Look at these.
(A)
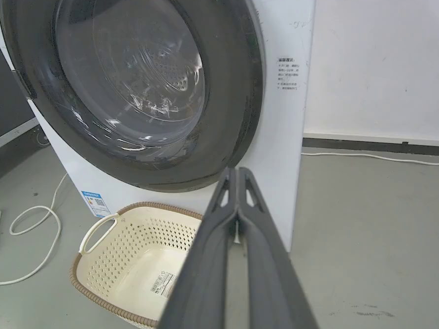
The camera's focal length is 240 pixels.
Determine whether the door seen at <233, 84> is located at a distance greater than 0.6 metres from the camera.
No.
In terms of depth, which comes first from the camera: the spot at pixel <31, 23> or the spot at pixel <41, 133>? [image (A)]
The spot at pixel <31, 23>.
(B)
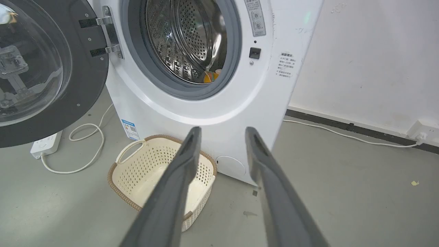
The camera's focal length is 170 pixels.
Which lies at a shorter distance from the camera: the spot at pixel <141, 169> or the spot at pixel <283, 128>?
The spot at pixel <141, 169>.
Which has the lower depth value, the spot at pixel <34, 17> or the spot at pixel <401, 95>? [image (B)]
The spot at pixel <34, 17>.
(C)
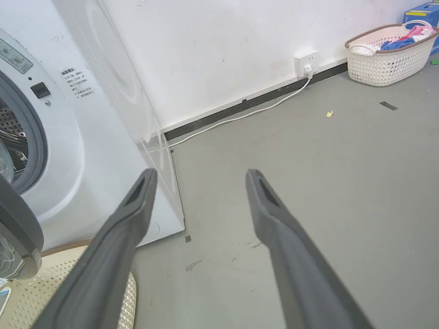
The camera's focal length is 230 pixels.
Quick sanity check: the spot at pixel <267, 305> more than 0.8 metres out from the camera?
No.
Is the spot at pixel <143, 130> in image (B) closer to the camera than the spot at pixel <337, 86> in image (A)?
Yes.
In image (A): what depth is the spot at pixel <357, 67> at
0.781 metres.
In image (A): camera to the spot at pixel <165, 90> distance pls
0.479 metres.
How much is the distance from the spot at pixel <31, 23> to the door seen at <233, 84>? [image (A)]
0.379 metres.
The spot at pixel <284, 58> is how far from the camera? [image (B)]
0.327 metres.
